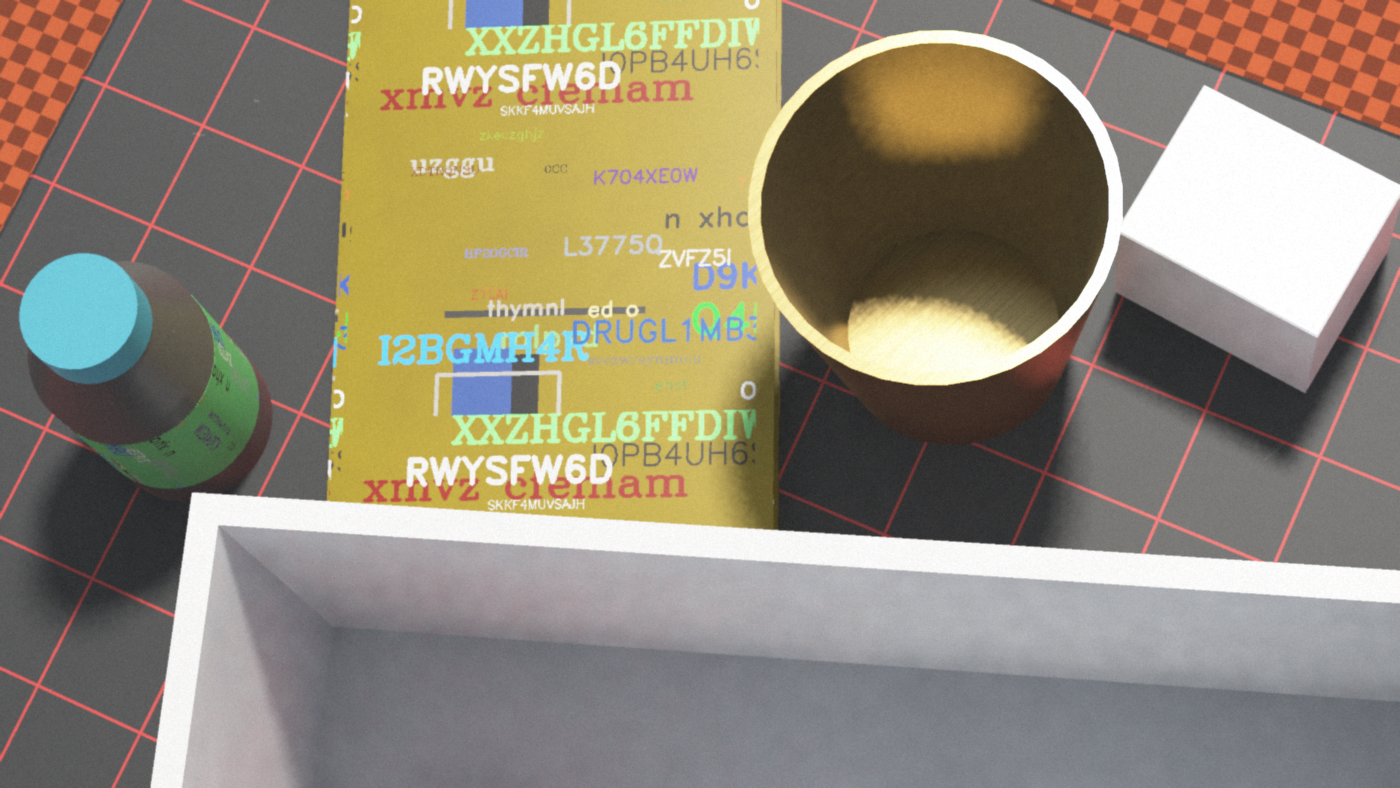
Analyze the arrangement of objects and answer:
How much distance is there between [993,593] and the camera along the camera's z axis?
0.74 metres

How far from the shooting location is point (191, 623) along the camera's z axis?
74.2 centimetres

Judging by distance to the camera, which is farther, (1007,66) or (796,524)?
(796,524)

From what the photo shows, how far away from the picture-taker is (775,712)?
83.9 cm

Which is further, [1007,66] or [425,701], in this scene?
[425,701]

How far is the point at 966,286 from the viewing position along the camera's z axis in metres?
0.86

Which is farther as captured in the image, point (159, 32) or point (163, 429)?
point (159, 32)

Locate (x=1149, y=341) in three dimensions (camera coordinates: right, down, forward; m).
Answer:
(0.121, -0.014, 0.857)

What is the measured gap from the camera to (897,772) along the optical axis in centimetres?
83.1

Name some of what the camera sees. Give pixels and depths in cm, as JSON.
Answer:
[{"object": "bottle", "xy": [144, 375], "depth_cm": 80.0}]

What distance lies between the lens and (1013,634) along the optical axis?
0.78 meters

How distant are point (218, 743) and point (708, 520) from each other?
152mm

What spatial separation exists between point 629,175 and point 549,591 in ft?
0.46

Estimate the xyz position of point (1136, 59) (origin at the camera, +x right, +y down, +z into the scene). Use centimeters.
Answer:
(12.0, -9.2, 88.0)

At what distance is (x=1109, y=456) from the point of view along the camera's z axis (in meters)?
0.85

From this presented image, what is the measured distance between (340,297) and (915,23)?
17.7cm

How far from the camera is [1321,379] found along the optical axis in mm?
849

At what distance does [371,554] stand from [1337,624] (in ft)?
0.75
